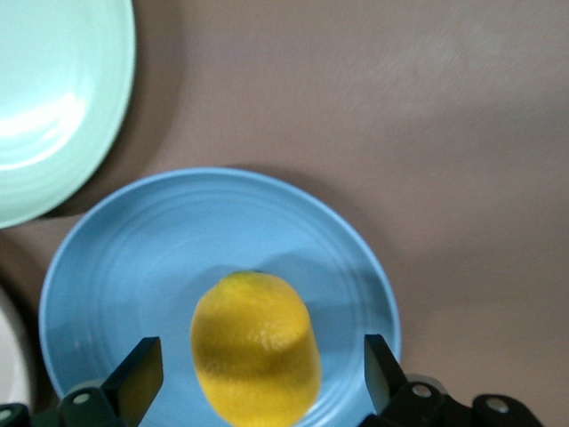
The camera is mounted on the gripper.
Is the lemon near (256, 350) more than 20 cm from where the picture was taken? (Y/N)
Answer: N
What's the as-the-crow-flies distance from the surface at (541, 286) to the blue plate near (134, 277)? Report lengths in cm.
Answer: roughly 23 cm
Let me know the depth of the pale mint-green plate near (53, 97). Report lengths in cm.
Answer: roughly 18 cm
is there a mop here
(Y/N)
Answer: N
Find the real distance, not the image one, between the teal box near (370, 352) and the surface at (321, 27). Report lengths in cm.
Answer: not in view
